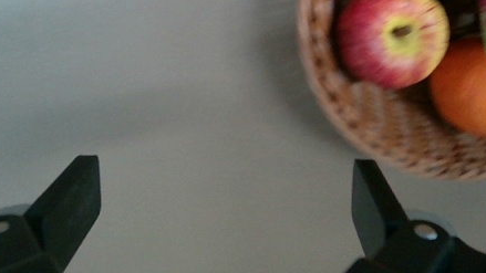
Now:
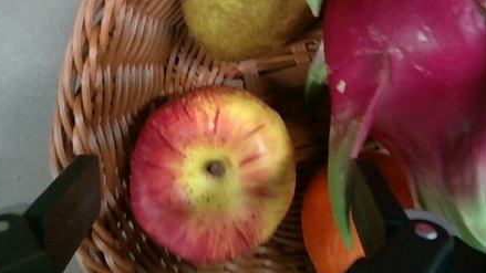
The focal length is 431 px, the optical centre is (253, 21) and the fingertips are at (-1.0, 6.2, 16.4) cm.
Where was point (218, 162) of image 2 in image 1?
[406, 26]
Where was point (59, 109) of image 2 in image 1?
out of view
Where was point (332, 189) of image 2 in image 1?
out of view
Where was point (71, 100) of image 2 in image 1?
out of view
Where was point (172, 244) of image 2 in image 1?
[372, 73]
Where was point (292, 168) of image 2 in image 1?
[448, 34]
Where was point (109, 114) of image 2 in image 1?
out of view
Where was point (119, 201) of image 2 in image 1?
[332, 47]
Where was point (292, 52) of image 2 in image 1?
out of view
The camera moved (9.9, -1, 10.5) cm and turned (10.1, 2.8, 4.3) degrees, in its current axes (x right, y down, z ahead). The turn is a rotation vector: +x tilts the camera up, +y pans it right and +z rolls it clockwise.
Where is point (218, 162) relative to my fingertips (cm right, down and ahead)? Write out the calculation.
Match in image 1: (406, 26)
Lens distortion: small
Corrected for the turn = (406, 26) rotated by (-10.1, -2.8, -4.3) degrees = (388, 91)
Shift in x = 388 - 218 = 170 px
Pixels from centre = 388 - 253 = 135 px
Depth = (focal length * move right - pixels from centre * move ahead) / shift = (431 * 9.9 - 135 * 10.5) / 170 = (4266.9 - 1417.5) / 170 = 2849.4 / 170 = 16.8 cm
Right of the camera = (x - centre x) * depth / focal length = (218 - 253) * 16.8 / 431 = -1.4 cm
Down from the camera = (y - centre y) * depth / focal length = (162 - 21) * 16.8 / 431 = 5.5 cm
From the fingertips = (right, down, depth) - fingertips = (-1.4, 5.5, 16.8) - (-1.0, 6.2, 16.4) = (-0.4, -0.7, 0.4) cm
Would closing now pinch that exact spot? yes
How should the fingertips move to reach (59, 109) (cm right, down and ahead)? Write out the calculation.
Match in image 1: out of view, so can't triangulate
Depth ~ 16.9 cm
Right of the camera = (x - centre x) * depth / focal length = (59 - 253) * 16.9 / 431 = -7.6 cm
Down from the camera = (y - centre y) * depth / focal length = (109 - 21) * 16.9 / 431 = 3.5 cm
From the fingertips = (right, down, depth) - fingertips = (-7.6, 3.5, 16.9) - (-1.0, 6.2, 16.4) = (-6.6, -2.7, 0.5) cm
Would closing now pinch that exact spot? no
